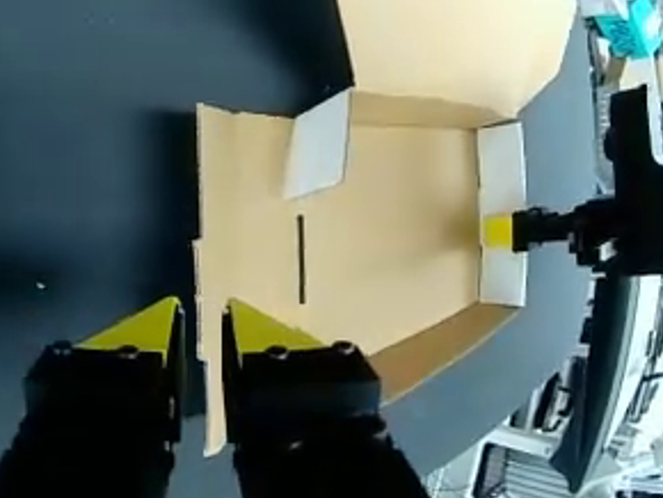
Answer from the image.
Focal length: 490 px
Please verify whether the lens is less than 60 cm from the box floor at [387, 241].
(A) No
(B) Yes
B
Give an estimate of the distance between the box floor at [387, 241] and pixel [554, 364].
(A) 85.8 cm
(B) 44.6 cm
B
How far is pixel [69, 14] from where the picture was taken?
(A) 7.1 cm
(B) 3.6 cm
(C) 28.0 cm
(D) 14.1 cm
D
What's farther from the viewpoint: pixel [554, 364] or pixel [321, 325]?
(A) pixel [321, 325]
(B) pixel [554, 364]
B
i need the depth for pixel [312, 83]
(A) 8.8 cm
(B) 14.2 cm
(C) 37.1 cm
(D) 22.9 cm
D
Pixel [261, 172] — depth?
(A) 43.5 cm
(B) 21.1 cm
B
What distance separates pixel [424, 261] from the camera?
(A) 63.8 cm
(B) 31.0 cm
B
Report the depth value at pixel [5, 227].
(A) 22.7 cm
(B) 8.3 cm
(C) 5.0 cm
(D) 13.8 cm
D
